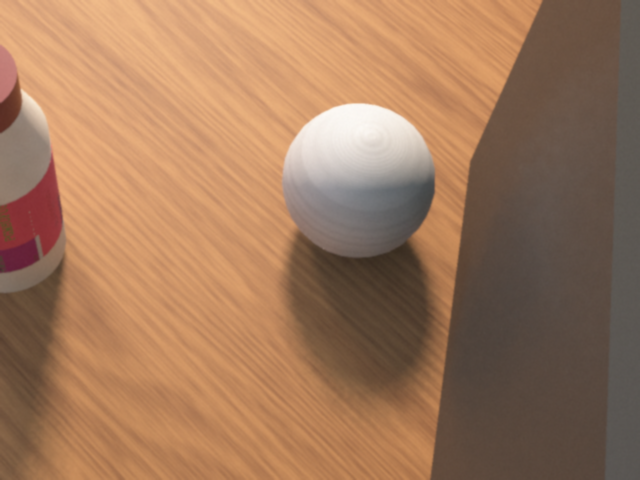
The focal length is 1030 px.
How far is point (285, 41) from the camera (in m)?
0.447
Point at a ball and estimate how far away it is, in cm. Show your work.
Position in the image: (358, 180)
Edge pixels: (282, 181), (434, 181)
Size in pixels = 434 - 282 = 152 px
Actual size ≈ 5.5 cm
Distance from the camera = focal length · actual size / size in pixels = 1030 · 5.5 / 152 = 37.3 cm
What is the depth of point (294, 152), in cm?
36.8
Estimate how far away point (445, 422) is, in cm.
35.1
